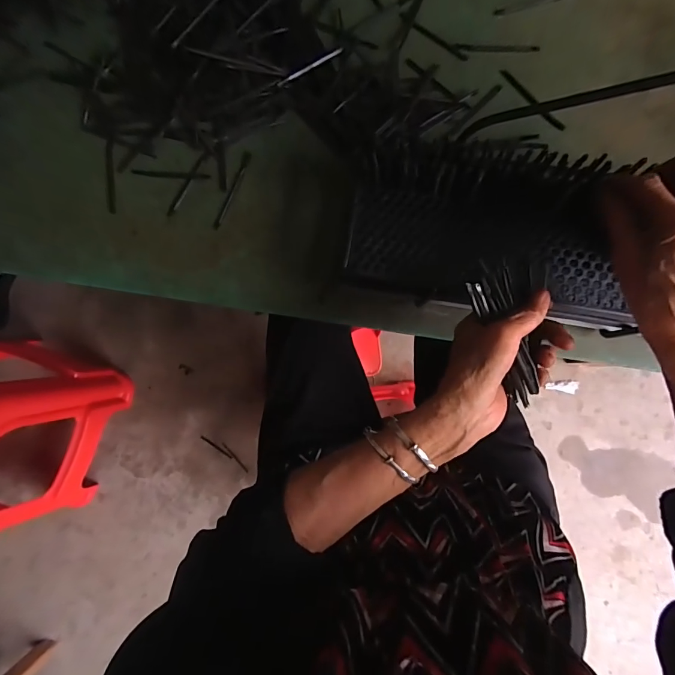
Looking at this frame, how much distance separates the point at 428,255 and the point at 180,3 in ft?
1.493

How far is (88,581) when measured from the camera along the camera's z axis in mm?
1009

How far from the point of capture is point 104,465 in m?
1.057

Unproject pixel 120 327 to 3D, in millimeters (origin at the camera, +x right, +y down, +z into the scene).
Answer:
(-621, -30, 1072)

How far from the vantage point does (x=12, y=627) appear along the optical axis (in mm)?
999

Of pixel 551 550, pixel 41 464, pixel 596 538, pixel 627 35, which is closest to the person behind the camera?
pixel 551 550

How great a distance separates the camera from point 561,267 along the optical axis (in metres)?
0.369

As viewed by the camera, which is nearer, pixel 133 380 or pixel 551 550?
pixel 551 550

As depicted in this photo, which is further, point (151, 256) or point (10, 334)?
point (10, 334)

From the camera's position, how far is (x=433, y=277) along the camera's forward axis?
37.6cm

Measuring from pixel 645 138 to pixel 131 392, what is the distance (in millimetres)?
1203

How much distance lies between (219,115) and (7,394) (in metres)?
0.740

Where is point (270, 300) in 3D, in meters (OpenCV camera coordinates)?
(-0.083, -0.046, 0.463)

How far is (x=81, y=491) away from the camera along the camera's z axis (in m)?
1.026

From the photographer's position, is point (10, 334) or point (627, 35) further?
point (10, 334)

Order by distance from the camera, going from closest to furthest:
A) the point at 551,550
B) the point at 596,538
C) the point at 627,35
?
the point at 551,550 < the point at 627,35 < the point at 596,538

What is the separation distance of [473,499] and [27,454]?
3.988 ft

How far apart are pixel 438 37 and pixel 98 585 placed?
1.406m

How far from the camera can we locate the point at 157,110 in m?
0.488

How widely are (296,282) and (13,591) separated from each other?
4.023 ft

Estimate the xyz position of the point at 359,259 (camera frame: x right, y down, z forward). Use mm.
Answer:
(23, -80, 382)

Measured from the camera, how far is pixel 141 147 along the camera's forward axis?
491 millimetres

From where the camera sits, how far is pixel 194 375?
107.0cm
